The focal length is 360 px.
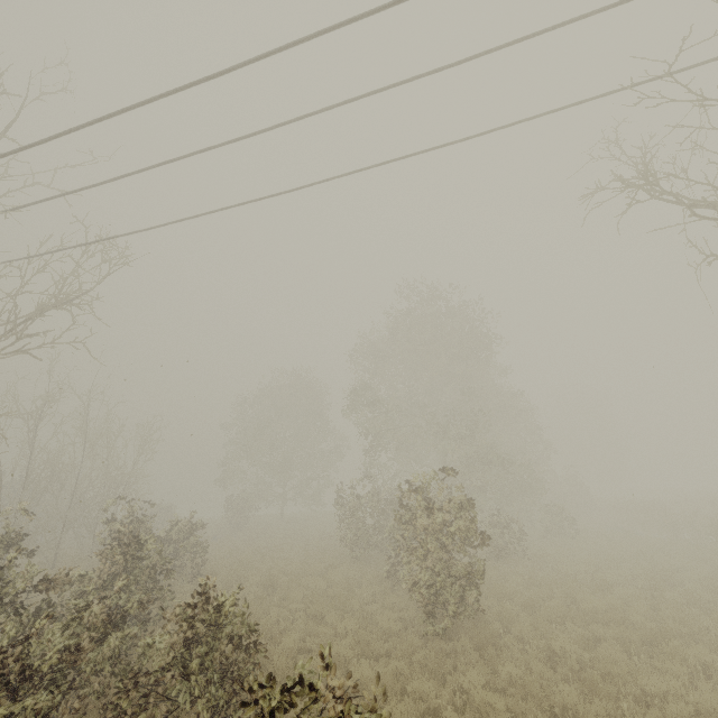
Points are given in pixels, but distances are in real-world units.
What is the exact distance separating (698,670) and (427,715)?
20.1 ft

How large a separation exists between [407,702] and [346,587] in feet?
25.3

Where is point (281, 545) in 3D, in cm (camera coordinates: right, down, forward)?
(-475, 1137, 2186)

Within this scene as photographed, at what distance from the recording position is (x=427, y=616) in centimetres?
916

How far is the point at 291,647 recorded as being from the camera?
864 centimetres

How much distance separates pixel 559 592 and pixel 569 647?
15.9 feet

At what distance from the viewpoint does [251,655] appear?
624 centimetres

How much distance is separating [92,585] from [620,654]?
11283 mm

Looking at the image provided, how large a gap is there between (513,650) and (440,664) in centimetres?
201

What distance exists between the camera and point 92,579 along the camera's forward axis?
30.1ft

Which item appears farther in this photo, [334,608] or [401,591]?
[401,591]

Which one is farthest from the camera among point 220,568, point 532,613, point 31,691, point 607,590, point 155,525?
point 155,525

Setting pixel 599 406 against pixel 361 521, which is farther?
pixel 599 406

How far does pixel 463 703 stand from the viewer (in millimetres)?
7145

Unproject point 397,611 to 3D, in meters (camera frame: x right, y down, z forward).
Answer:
(1.15, 7.54, 10.70)

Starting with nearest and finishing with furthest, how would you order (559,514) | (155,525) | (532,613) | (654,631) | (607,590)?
(654,631), (532,613), (607,590), (559,514), (155,525)

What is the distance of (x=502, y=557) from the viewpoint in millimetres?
16203

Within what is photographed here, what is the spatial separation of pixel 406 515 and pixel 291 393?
2424cm

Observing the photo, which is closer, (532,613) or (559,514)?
(532,613)

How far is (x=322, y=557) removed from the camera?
18047 mm

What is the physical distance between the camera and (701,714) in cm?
630

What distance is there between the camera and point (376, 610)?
37.1 feet

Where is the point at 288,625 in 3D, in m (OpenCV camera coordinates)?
(-2.03, 7.71, 10.38)
